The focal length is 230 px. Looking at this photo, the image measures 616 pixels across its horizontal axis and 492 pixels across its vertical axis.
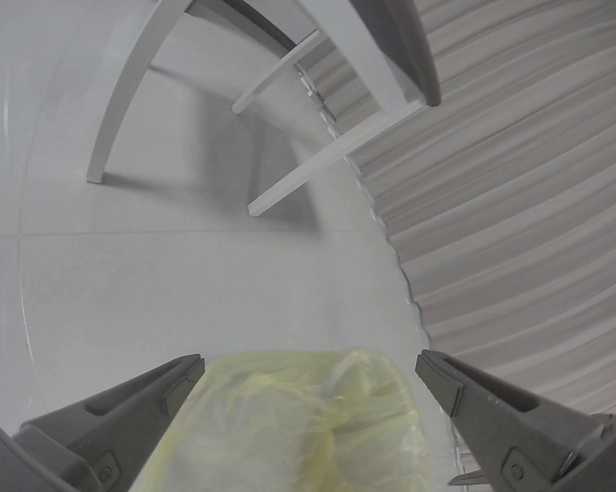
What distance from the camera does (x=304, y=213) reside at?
0.73 meters

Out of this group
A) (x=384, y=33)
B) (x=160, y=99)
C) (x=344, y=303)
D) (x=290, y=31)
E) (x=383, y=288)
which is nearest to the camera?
(x=384, y=33)

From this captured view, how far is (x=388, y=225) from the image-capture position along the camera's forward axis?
1.43 m

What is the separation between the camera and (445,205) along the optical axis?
1.21m

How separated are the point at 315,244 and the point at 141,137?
1.728ft

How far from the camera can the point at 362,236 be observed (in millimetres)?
1061

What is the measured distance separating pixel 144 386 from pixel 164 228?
1.177 feet

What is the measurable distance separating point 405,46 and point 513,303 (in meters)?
1.39

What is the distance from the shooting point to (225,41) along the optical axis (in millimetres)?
813

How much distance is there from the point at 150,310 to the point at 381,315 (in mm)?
818

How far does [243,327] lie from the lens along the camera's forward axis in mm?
400

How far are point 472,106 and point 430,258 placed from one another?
961mm

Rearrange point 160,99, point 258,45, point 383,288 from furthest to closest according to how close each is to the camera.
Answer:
point 258,45 > point 383,288 > point 160,99

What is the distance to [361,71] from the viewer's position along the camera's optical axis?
0.803 feet

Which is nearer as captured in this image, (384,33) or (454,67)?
(384,33)

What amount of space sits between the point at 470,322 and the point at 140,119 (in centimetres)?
162.3

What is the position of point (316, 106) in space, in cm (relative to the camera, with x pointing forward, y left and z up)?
(148.9, -6.1, 97.6)

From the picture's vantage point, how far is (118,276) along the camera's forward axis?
0.27 metres

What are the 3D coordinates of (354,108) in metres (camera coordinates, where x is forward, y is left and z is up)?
(1.472, -0.328, 0.961)

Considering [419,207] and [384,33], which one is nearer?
[384,33]

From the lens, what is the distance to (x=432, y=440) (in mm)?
849

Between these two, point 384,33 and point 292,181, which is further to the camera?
point 292,181

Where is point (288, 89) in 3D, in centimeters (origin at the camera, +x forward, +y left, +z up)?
(116.7, 10.9, 88.8)
